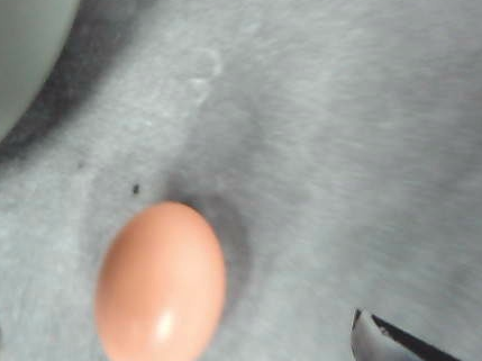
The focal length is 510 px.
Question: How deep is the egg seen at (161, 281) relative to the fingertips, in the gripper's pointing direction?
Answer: I'd say 2.5 cm.

